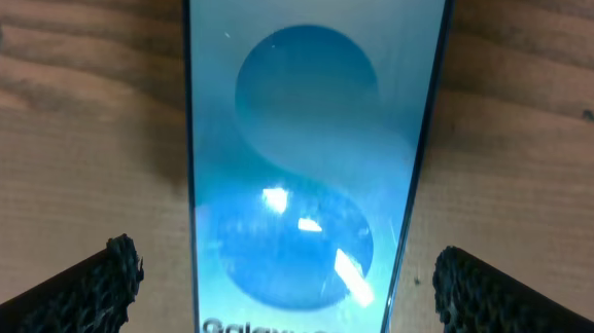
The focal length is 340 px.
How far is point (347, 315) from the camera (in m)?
0.125
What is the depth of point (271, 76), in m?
0.099
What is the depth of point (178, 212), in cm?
12.6
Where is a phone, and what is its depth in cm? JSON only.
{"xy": [315, 36], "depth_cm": 9.4}
